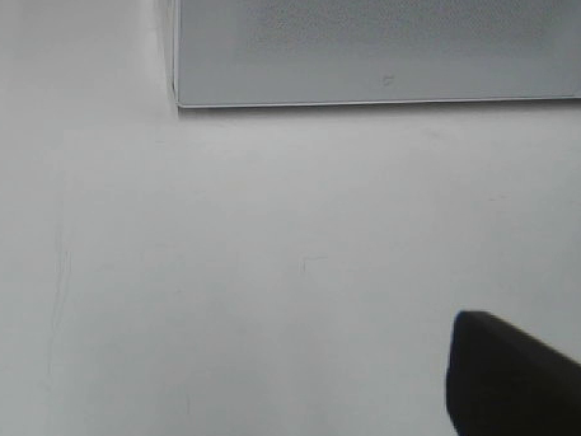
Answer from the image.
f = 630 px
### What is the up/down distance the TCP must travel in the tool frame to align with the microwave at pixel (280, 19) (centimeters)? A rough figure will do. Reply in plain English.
Looks like 4 centimeters up.

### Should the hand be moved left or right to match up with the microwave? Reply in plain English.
That's right.

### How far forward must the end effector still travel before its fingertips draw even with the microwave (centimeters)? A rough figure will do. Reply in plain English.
38 centimeters.

